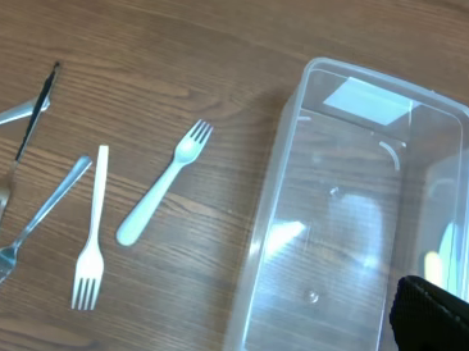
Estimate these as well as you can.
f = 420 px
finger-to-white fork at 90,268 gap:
35 cm
